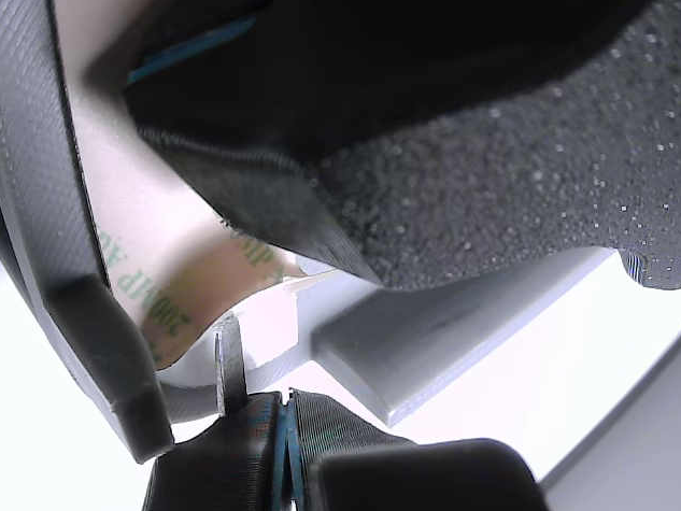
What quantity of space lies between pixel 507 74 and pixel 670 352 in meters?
0.780

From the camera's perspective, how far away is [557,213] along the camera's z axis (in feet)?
0.230

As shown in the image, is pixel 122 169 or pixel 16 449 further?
pixel 16 449

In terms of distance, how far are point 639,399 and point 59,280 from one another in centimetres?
73.7

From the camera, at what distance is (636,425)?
0.706 meters

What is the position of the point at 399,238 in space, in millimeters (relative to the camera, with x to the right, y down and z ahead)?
(6, -2, 70)

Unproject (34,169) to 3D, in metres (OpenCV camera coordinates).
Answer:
(-0.035, -0.010, 0.076)

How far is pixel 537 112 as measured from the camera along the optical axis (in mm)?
55

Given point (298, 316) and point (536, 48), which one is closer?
point (536, 48)

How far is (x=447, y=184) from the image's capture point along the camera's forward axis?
0.063 metres

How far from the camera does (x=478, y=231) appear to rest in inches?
2.81

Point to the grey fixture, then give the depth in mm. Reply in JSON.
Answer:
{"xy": [450, 342], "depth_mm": 133}

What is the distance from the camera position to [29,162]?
76mm

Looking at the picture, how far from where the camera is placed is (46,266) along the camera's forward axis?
0.085 meters

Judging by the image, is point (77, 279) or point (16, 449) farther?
point (16, 449)

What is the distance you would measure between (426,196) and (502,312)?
0.081 metres

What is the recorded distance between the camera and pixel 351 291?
0.440 feet

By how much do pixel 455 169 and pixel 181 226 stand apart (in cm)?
4.7
